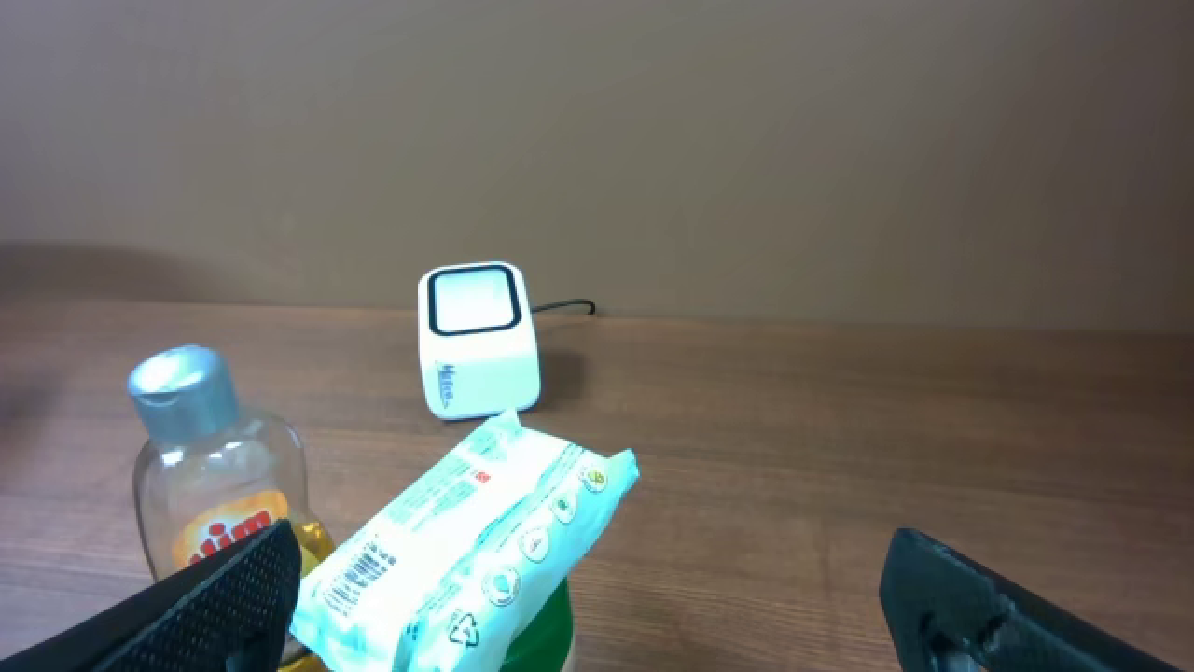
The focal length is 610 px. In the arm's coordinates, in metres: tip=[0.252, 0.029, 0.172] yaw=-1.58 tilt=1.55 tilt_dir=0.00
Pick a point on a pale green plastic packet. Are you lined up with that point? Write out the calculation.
Pale green plastic packet: pixel (433, 587)
Where the gripper would land if it went straight down: below the picture
Error right in the picture: about -0.051 m
Error up in the picture: about 0.063 m
Picture right, in the arm's axes = (cos(yaw), sin(yaw)) = (cos(-1.58), sin(-1.58)) = (-0.009, -1.000)
Picture up, in the arm's axes = (-sin(yaw), cos(yaw)) = (1.000, -0.009)
Move = error right * picture right + error up * picture up = -0.051 * (-0.009, -1.000) + 0.063 * (1.000, -0.009) = (0.063, 0.050) m
Target = tip + move = (0.252, 0.029) + (0.063, 0.050) = (0.315, 0.079) m
Distance to move = sqrt(0.063^2 + 0.050^2) = 0.080 m
Lined up (within 0.02 m)? 0.080 >= 0.02, so no
